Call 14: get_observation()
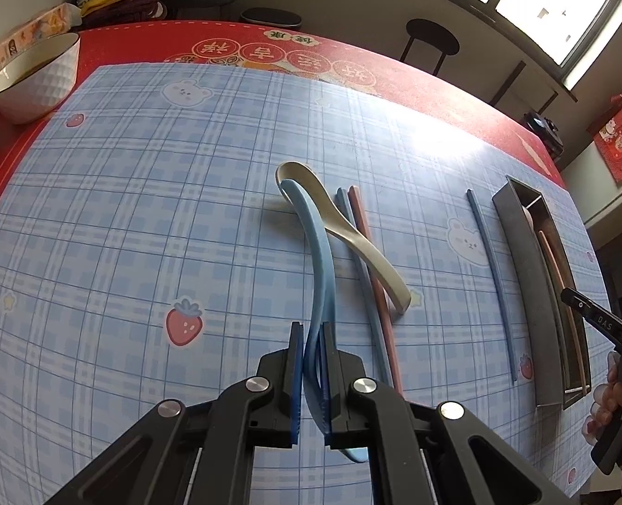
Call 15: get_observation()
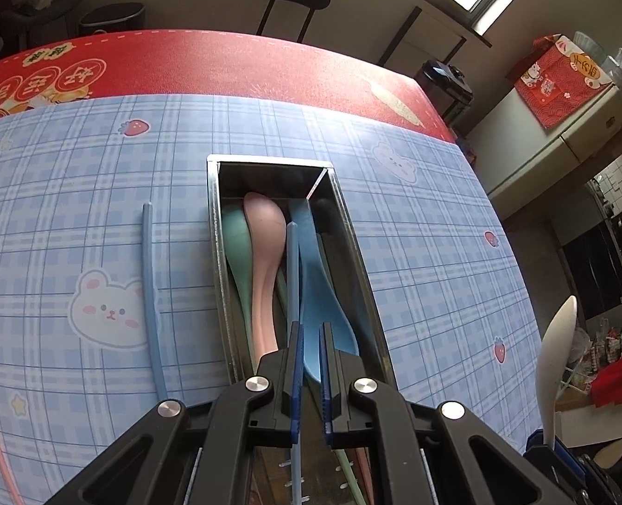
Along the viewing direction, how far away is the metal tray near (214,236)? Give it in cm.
15.6cm

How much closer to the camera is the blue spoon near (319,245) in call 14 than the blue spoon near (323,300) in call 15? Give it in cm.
5.8cm

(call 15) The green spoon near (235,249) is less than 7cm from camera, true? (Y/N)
N

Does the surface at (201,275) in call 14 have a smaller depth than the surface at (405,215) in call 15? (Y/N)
Y

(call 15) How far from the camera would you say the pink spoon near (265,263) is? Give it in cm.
18.2cm

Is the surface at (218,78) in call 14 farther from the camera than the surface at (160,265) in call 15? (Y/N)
Y

